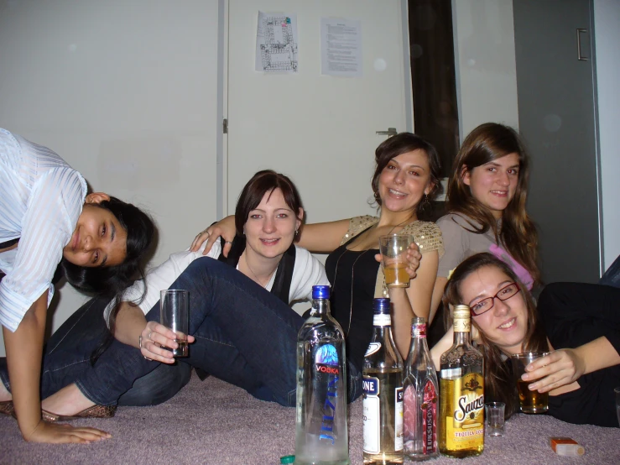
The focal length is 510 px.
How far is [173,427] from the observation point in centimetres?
151

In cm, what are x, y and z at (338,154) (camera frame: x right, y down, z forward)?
(18, -49, 325)

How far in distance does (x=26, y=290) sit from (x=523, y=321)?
131cm

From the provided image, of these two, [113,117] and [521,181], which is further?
[113,117]

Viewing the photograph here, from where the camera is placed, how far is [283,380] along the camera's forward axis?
1585 millimetres

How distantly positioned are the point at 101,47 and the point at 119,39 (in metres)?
0.11

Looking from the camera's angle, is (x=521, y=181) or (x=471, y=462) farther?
(x=521, y=181)

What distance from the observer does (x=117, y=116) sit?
3070 millimetres

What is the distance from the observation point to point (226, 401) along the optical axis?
1915 millimetres

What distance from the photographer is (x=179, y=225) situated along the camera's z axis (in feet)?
10.1

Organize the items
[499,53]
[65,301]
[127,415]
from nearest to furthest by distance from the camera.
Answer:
[127,415]
[65,301]
[499,53]

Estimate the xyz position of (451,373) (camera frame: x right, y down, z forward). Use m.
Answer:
(0.30, 0.30, 1.07)

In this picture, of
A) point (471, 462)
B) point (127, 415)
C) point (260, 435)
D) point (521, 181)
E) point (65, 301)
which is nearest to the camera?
point (471, 462)

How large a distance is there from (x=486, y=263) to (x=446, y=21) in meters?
2.47

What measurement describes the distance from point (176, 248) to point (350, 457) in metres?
2.13

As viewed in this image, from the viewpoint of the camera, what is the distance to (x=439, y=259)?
194 centimetres

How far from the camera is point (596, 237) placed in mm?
3273

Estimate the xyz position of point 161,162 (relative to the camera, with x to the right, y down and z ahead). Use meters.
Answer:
(-0.89, -0.42, 3.08)

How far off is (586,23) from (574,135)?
0.77 m

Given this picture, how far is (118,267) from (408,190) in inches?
44.7

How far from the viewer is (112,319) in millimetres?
1663

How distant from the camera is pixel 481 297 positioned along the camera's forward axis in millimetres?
1421

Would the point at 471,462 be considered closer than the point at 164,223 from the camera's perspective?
Yes
